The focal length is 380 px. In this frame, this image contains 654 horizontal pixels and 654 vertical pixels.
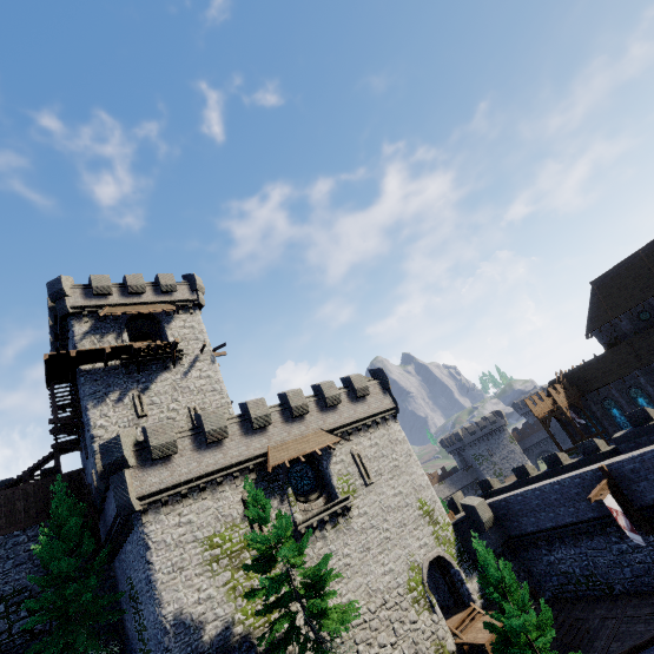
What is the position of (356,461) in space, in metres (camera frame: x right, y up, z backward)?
(2.09, -9.59, -26.96)

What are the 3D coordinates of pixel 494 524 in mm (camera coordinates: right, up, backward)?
(12429, -14753, -28101)

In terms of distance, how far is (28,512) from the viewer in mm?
27445

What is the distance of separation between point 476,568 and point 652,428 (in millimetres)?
15042

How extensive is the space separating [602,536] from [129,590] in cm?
2923

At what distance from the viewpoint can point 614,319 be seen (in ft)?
146

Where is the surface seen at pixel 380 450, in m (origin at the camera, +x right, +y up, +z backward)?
(4.00, -9.38, -28.58)

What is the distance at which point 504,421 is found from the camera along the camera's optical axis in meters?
76.3

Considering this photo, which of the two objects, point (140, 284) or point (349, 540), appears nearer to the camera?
point (349, 540)

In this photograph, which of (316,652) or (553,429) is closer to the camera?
(316,652)

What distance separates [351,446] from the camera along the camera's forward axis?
27.6 meters

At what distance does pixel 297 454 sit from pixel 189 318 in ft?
54.4

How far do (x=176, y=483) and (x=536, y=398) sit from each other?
1646 inches

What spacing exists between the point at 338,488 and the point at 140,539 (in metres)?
11.7

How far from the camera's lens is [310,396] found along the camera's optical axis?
27.9 meters

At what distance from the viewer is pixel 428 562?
82.7 ft

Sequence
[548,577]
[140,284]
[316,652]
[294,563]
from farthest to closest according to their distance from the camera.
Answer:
[140,284], [548,577], [294,563], [316,652]

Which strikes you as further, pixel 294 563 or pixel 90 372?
pixel 90 372

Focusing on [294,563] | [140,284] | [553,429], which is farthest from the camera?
[553,429]

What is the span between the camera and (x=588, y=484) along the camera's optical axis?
2349cm

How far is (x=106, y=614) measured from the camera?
2165 cm

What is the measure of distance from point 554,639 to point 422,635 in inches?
307

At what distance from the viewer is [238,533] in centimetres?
2099
